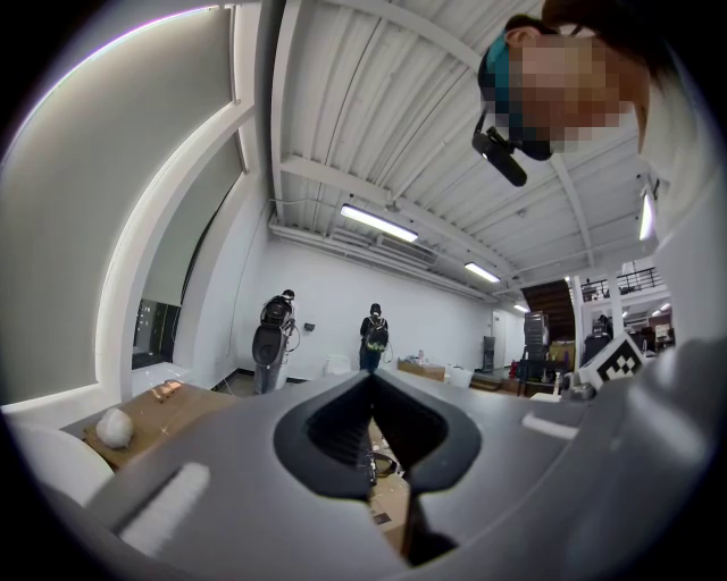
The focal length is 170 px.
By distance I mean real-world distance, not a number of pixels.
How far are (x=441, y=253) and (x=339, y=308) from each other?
2.017 meters

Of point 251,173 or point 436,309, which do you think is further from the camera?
point 436,309

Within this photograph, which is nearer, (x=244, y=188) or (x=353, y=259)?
(x=244, y=188)

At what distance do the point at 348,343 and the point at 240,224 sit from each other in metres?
2.374

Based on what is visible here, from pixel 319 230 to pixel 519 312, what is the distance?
22.221ft

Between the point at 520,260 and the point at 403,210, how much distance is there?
8.915ft

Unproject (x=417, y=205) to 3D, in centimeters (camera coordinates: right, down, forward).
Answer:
(68.4, -110.3, 209.3)

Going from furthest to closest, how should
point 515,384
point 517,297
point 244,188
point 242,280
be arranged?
point 517,297 > point 515,384 > point 242,280 > point 244,188

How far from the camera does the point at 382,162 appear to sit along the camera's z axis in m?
1.608

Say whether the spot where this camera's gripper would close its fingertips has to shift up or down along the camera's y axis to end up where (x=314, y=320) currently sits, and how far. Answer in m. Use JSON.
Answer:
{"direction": "down", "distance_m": 0.483}

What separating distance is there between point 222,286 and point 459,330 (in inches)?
180.95

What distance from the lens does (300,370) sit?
254.4cm

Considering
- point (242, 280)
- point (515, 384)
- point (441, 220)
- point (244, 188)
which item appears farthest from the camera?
point (515, 384)

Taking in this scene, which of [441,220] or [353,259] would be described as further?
[353,259]

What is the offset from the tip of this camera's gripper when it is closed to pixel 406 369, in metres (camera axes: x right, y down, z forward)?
(0.718, 1.408, 2.772)

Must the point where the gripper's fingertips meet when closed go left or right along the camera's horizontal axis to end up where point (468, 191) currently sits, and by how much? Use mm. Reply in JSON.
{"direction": "right", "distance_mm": 1203}

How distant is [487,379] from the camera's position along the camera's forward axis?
330.9 cm

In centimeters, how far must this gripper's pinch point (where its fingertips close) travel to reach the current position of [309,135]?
209.1

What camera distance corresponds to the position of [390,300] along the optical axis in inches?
131.35

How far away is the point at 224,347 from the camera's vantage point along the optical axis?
5.456 feet

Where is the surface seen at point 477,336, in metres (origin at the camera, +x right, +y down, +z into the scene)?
(3.028, 1.298, 4.074)

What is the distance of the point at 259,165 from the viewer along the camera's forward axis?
1.380 m

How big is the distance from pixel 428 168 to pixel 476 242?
62.23 inches

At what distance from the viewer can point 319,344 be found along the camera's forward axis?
2.731 meters

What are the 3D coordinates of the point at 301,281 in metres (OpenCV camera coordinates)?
(-1.102, -0.116, 2.828)

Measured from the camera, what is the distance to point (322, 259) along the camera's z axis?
3.032 meters

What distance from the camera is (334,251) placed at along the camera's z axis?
3.065 meters
